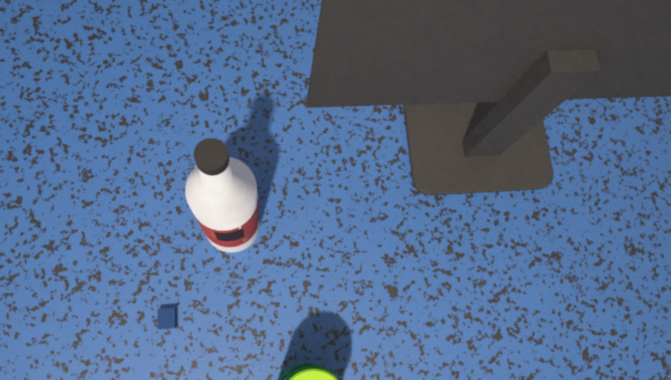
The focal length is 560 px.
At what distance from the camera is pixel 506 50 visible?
582mm

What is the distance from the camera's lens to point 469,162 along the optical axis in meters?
0.84

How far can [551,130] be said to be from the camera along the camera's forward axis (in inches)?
34.62

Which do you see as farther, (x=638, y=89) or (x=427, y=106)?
(x=427, y=106)

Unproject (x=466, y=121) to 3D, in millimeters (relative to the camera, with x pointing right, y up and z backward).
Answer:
(200, 105, -855)

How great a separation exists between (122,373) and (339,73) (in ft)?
1.53

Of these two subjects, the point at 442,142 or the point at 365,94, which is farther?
the point at 442,142

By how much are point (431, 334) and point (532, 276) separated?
175mm

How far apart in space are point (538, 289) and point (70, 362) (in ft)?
2.11

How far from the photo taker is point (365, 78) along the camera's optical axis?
2.028 feet

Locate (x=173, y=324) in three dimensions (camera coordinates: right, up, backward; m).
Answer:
(-0.209, -0.174, -0.722)

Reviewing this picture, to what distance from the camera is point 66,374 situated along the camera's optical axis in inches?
27.78

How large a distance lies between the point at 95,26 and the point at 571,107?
749mm

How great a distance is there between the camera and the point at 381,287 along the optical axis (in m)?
0.78

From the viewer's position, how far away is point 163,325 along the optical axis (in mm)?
721

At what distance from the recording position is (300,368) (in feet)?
2.02

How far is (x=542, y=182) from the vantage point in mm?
842

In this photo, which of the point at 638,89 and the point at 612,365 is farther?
the point at 612,365

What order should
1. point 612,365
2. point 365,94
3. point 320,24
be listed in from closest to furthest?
point 320,24 → point 365,94 → point 612,365

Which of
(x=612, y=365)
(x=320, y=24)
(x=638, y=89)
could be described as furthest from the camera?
(x=612, y=365)

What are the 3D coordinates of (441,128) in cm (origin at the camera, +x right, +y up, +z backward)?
(16.1, 9.3, -84.7)

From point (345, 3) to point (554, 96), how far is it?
0.981 ft

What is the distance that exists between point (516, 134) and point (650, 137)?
11.55 inches
